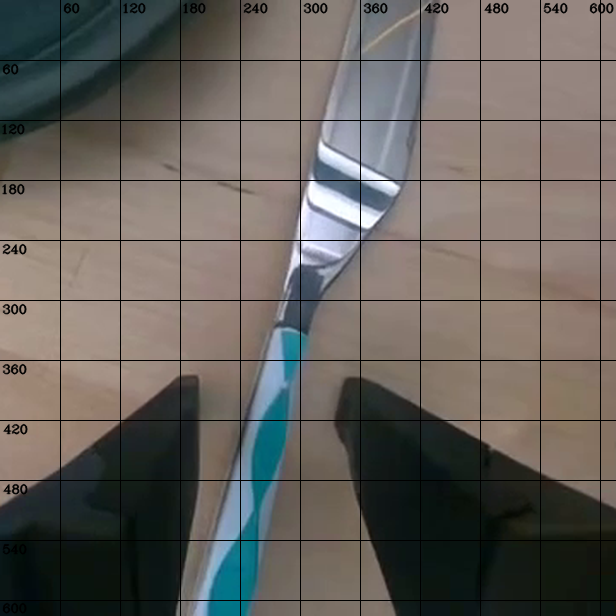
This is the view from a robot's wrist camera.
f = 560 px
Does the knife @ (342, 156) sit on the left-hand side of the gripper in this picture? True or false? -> False.
